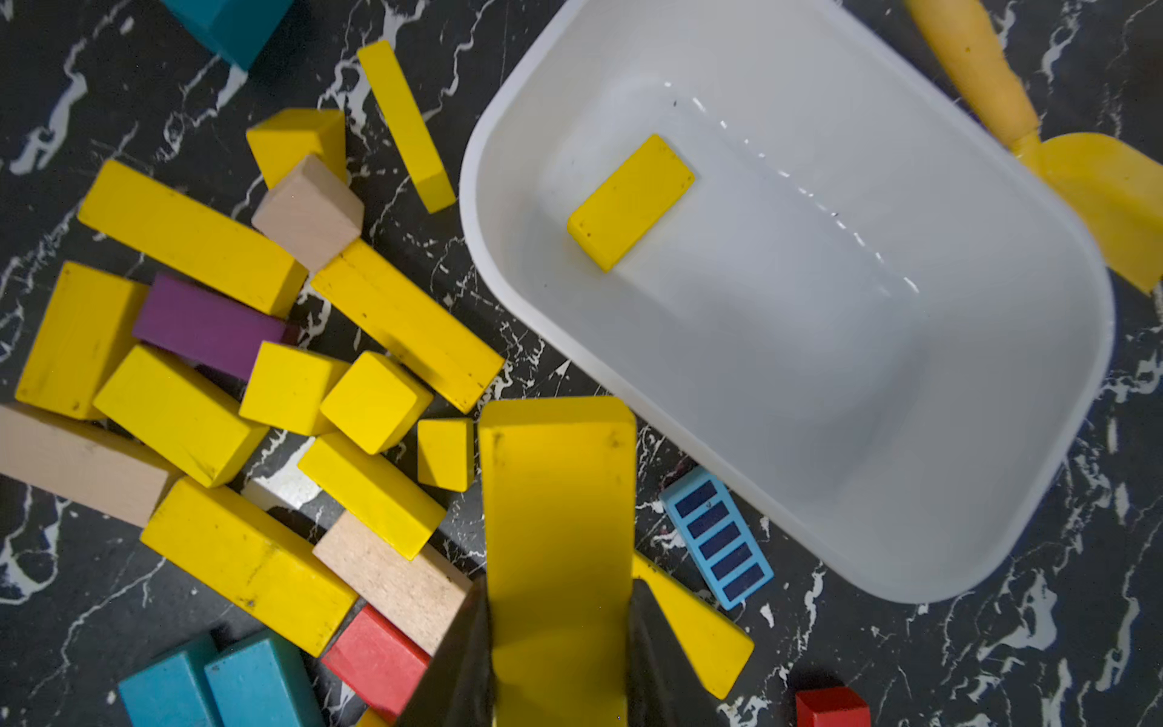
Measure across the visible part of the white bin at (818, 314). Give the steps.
Physical size ~ 16.6 cm
Opposite edges: (663, 432), (938, 89)
Apparent size = sqrt((938 - 663)**2 + (432 - 89)**2) = 440 px
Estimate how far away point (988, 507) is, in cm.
16.1
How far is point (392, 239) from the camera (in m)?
0.20
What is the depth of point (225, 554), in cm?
17.4
